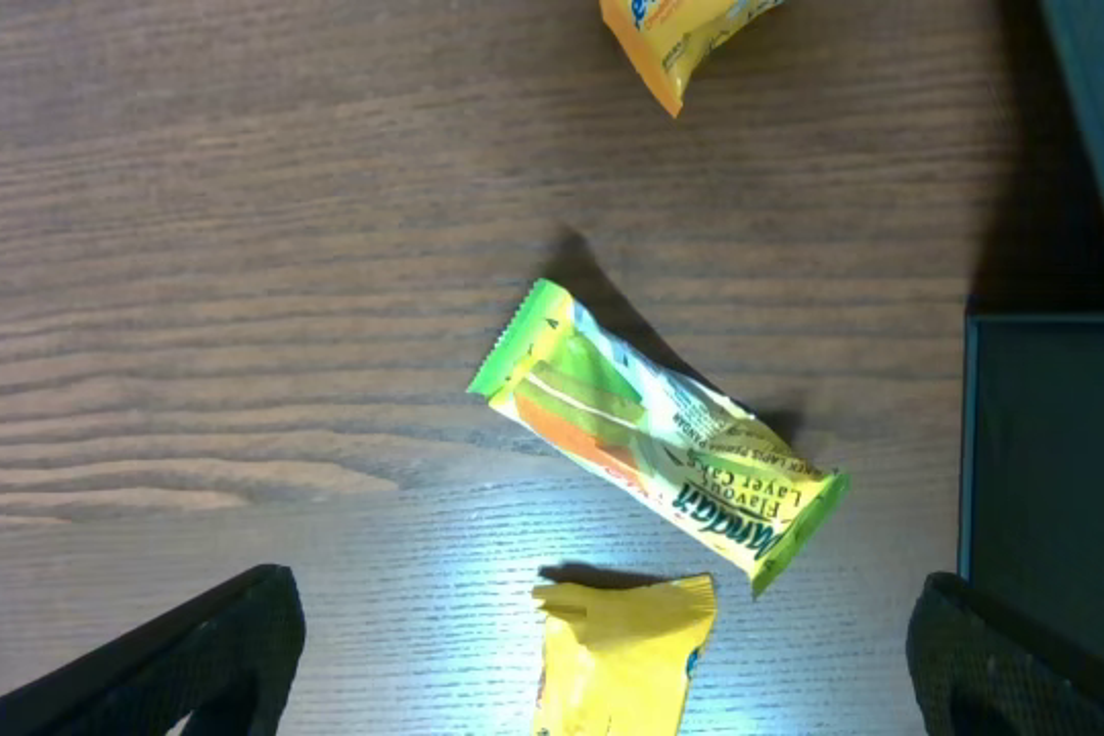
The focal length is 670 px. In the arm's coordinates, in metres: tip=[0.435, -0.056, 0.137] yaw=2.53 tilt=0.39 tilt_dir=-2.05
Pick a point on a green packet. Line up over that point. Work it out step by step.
Green packet: at (642, 426)
Going straight down, the gripper lands at: (617, 449)
Offset right in the picture ~ 0.008 m
Offset up in the picture ~ 0.007 m
Picture right, in the arm's axes = (cos(yaw), sin(yaw)) = (cos(2.53), sin(2.53)) = (-0.819, 0.574)
Picture up, in the arm's axes = (-sin(yaw), cos(yaw)) = (-0.574, -0.819)
Move = offset right * picture right + offset up * picture up = 0.008 * (-0.819, 0.574) + 0.007 * (-0.574, -0.819) = (-0.011, -0.001) m
New position = tip + move = (0.435, -0.056) + (-0.011, -0.001) = (0.424, -0.057) m
Length of the move = sqrt((-0.011)**2 + (-0.001)**2) = 0.011 m
Lined up before moving (within 0.02 m)? 0.011 < 0.02, so yes
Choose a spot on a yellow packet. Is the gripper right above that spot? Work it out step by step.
Yellow packet: at (624, 634)
Going straight down, the gripper lands at: (617, 449)
Offset right in the picture ~ 0.002 m
Offset up in the picture ~ -0.065 m
Picture right, in the arm's axes = (cos(yaw), sin(yaw)) = (cos(2.53), sin(2.53)) = (-0.819, 0.574)
Picture up, in the arm's axes = (-sin(yaw), cos(yaw)) = (-0.574, -0.819)
Move = offset right * picture right + offset up * picture up = 0.002 * (-0.819, 0.574) + (-0.065) * (-0.574, -0.819) = (0.036, 0.054) m
New position = tip + move = (0.435, -0.056) + (0.036, 0.054) = (0.471, -0.002) m
Length of the move = sqrt(0.036**2 + 0.054**2) = 0.065 m
Lined up (within 0.02 m)? 0.065 >= 0.02, so no
